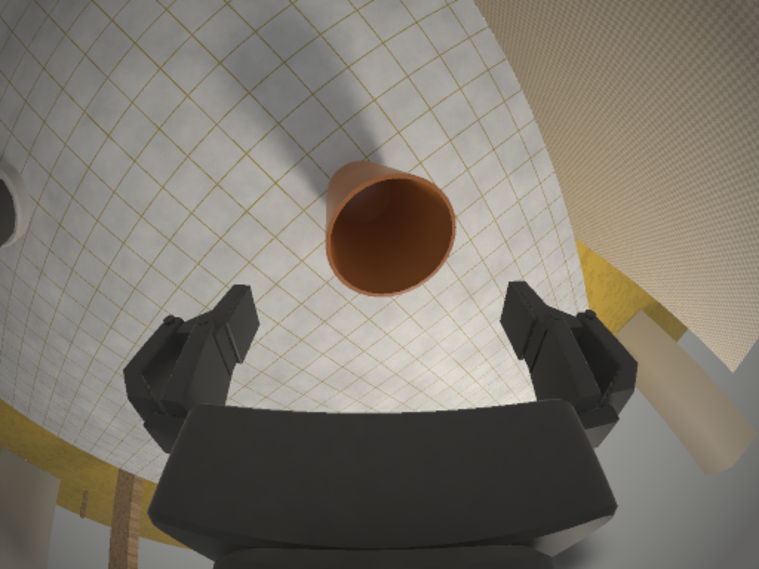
Camera-to-spot at 258,11 range in meters? 0.176m
Camera-to-cup range in meters? 0.287m
Camera-to-spot at 108,51 range in meters? 0.147m
Camera-to-spot at 88,147 range in meters? 0.184m
How far does the cup sit to either side of the jaws in meters? 0.007m right
How big is the sideways gap from the hand to the spot at 258,11, and which way in meters? 0.094m left
What left-right and up-down translation of the end effector aligns it with the spot at 108,51, leaving depth alone in meters? 0.223m left and 0.163m up
